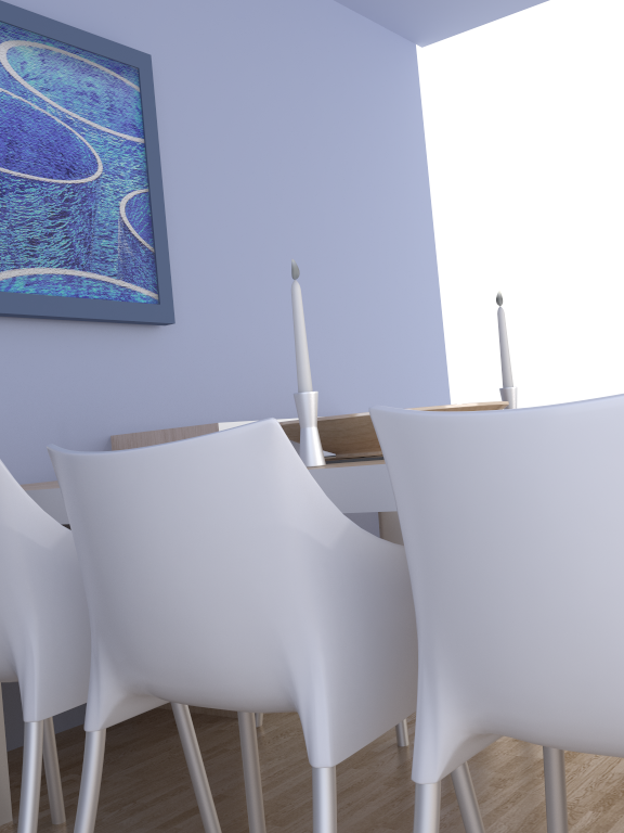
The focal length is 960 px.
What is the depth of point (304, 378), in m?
1.574
